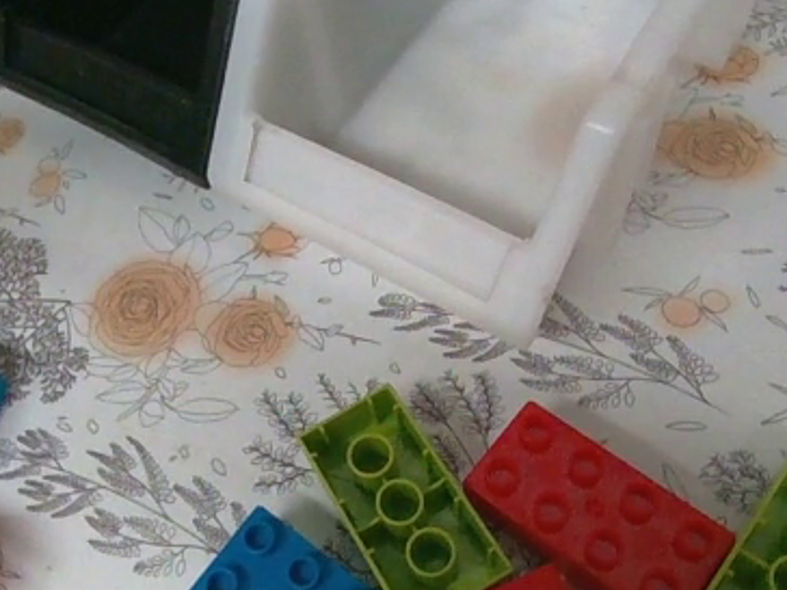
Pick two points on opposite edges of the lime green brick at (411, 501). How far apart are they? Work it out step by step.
True span ≈ 3.2 cm
Endpoints: (352, 535), (453, 477)
Span in the image = sqrt((453 - 352)^2 + (535 - 477)^2) = 116 px
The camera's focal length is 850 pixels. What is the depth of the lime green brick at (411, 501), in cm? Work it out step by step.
Distance from the camera = focal length * true span / span in the image = 850 * 3.2 / 116 = 23.4 cm
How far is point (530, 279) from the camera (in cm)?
23.0
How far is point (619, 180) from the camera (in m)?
0.240
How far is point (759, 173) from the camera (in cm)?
28.2
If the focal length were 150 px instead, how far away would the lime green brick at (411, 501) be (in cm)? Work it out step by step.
Distance from the camera = focal length * true span / span in the image = 150 * 3.2 / 116 = 4.1 cm
